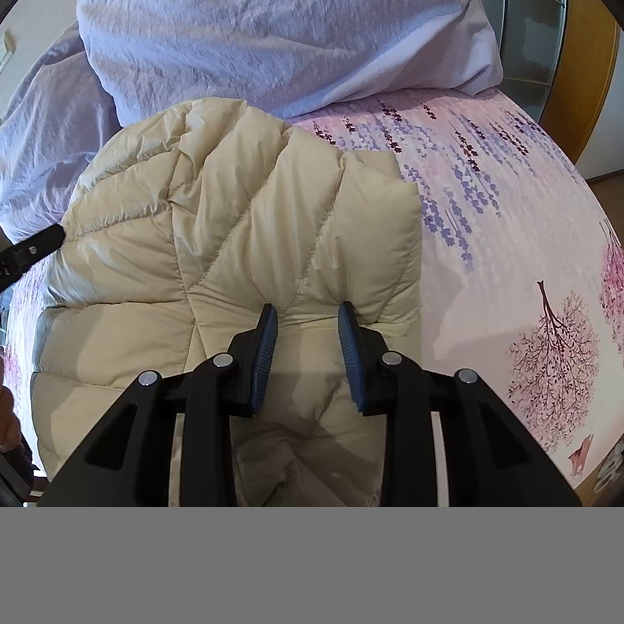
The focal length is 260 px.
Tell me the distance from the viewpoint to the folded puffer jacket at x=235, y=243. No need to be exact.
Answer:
I'd estimate 11 centimetres.
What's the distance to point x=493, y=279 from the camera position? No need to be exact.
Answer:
That's 16 centimetres.
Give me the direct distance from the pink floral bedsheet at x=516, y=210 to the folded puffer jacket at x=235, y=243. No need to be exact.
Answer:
Roughly 25 centimetres in a straight line.
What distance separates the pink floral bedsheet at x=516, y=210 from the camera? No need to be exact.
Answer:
It's 19 centimetres away.
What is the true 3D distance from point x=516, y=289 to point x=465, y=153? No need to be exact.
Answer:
The distance is about 16 centimetres.
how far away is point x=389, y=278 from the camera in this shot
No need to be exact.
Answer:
Its depth is about 10 centimetres.
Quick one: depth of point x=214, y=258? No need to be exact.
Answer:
Its depth is about 11 centimetres.
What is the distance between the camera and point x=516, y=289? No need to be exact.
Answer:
16 centimetres.
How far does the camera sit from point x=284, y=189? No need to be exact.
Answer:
Point x=284, y=189 sits about 11 centimetres away.
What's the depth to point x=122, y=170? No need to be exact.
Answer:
It's roughly 12 centimetres from the lens.
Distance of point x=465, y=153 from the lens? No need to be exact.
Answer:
The camera is 23 centimetres from point x=465, y=153.
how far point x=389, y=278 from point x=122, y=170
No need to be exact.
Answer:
Estimated: 17 centimetres.
